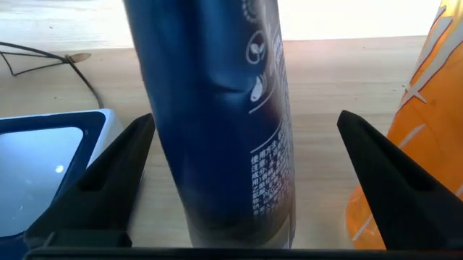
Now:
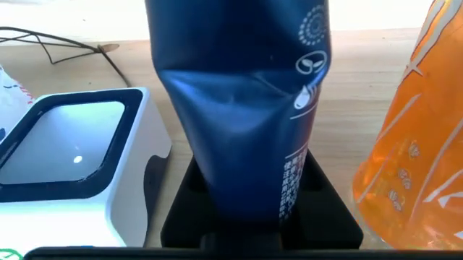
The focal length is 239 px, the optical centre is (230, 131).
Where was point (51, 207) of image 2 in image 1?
out of view
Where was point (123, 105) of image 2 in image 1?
[81, 131]
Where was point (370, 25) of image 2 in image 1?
[351, 35]
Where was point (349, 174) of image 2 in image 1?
[339, 197]
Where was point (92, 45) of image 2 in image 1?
[60, 55]
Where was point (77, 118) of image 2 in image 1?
[23, 148]
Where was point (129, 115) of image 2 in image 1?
[88, 142]
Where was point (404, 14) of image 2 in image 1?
[384, 25]
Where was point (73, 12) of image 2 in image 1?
[37, 19]
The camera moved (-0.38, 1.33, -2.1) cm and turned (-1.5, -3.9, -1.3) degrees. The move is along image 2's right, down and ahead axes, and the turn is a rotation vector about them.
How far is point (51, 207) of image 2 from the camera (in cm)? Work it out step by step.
Same point in image 1: out of view, so can't triangulate
Depth by eye ~ 12.4 cm
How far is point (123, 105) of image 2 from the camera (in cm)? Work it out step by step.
Same point in image 1: (81, 131)
Lens distortion: small
Corrected for the turn = (81, 131) rotated by (1.5, 3.9, 1.3) degrees = (103, 122)
Disparity in x = 103 - 123 = -20 px
Pixels from centre = 103 - 230 = -127 px
Depth = (focal length * move right - pixels from centre * move ahead) / disparity = (239 * (-0.38) - (-127) * (-2.1)) / (-20) = (-90.82 - 266.7) / (-20) = -357.52 / (-20) = 17.9 cm
